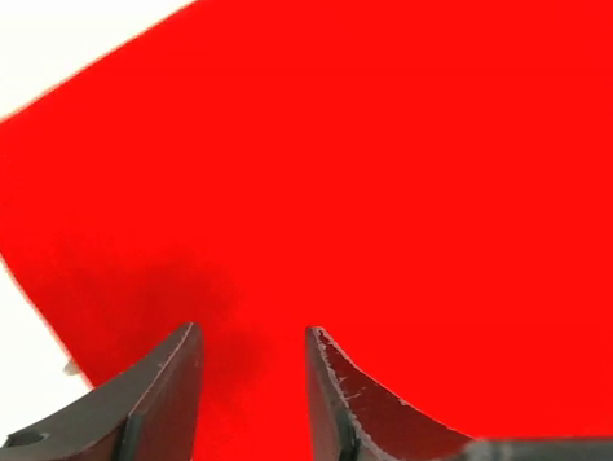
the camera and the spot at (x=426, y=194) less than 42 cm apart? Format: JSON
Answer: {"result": true}
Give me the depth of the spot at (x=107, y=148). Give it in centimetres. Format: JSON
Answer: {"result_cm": 18.0}
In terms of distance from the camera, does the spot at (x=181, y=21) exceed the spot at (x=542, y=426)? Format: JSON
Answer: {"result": false}
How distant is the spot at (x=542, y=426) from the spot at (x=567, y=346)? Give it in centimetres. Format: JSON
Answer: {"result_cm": 3.6}
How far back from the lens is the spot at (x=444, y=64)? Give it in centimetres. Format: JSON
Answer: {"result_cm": 19.5}
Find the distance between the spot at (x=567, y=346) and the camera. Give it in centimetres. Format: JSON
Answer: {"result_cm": 21.2}
